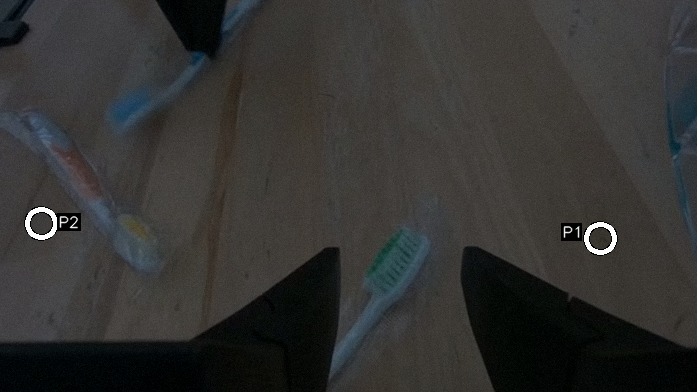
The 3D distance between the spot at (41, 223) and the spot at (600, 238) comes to 27.7 centimetres.
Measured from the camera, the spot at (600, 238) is 15.3 centimetres away.
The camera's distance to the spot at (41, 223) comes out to 21.9 centimetres.
